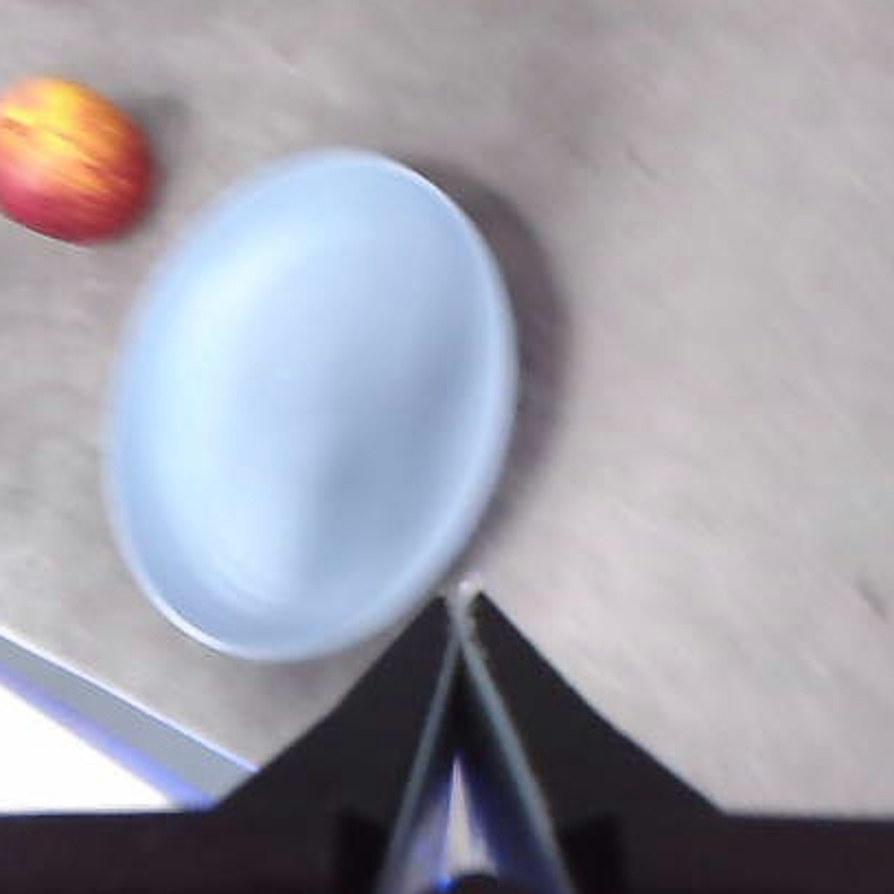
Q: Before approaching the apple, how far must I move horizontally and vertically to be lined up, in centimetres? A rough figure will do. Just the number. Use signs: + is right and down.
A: (-18, -2)
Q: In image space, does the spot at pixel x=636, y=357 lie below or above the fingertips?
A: above
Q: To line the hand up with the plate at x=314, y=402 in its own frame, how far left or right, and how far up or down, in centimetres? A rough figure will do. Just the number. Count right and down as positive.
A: (-6, 7)
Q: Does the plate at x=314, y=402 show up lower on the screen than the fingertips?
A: no
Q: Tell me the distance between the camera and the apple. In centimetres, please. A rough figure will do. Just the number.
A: 45
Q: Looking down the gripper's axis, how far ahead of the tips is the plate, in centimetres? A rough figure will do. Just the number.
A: 27
